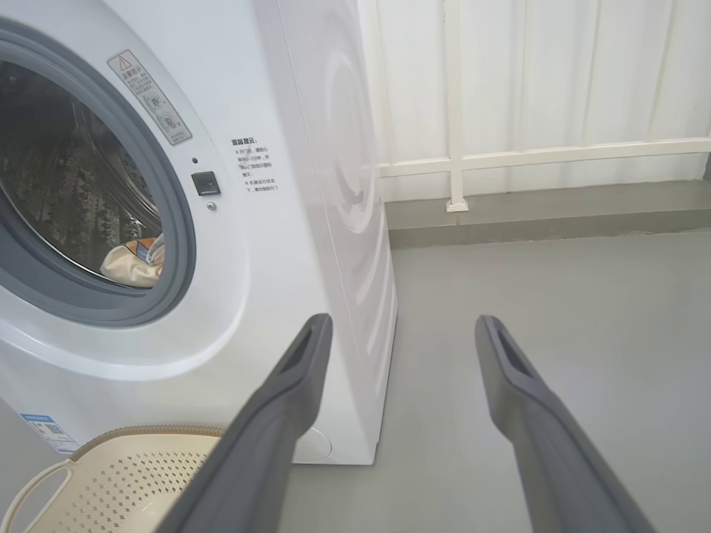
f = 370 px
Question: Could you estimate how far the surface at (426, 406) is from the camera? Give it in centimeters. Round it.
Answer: Approximately 61 centimeters

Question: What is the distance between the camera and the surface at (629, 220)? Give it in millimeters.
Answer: Approximately 929 millimeters

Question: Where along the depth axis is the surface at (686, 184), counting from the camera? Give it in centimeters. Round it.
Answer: Approximately 99 centimeters

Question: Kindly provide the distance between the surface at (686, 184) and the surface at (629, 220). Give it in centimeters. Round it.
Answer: Approximately 29 centimeters

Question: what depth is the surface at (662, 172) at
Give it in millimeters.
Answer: Approximately 1018 millimeters

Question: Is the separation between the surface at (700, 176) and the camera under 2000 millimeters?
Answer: Yep

